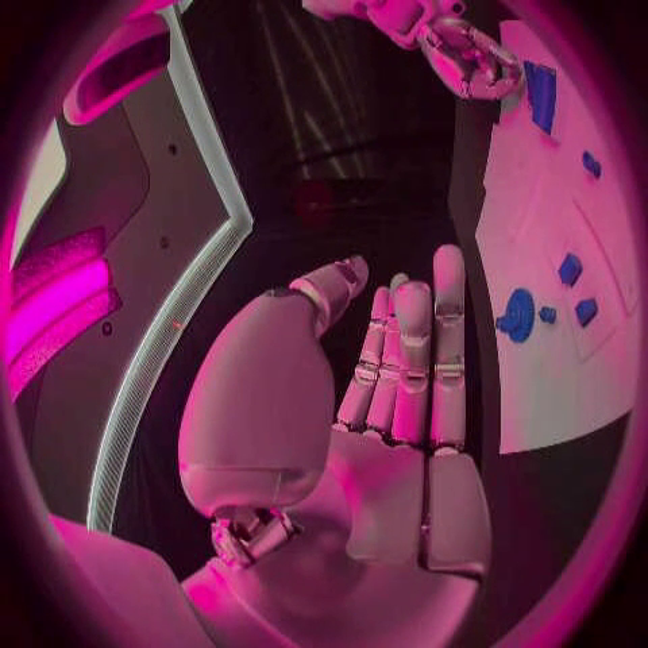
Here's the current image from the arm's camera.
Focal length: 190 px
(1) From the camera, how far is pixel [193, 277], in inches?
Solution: The depth is 44.2 inches.
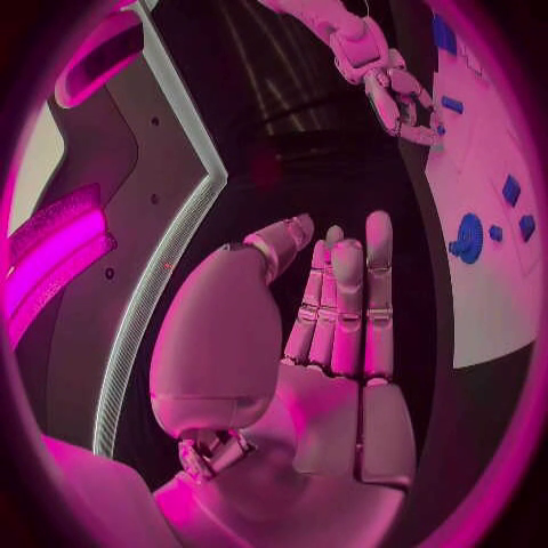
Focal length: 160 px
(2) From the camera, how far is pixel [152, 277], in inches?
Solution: The depth is 40.8 inches.
